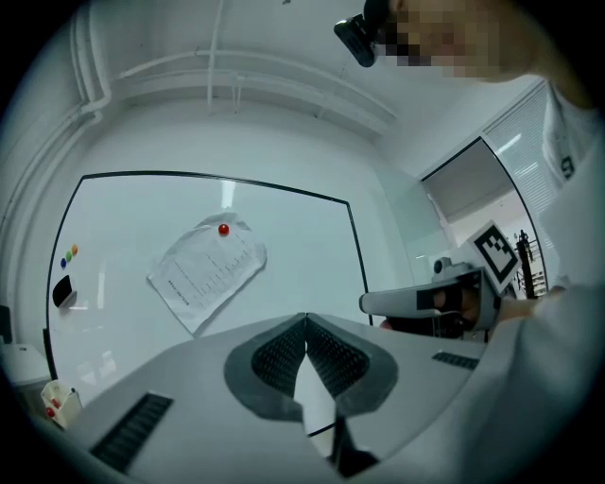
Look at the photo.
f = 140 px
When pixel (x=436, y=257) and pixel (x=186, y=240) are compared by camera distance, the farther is pixel (x=436, y=257).
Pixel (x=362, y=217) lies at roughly 1131 millimeters from the camera.
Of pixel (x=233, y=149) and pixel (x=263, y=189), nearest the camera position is pixel (x=263, y=189).
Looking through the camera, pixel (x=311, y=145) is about 1263 millimeters away.
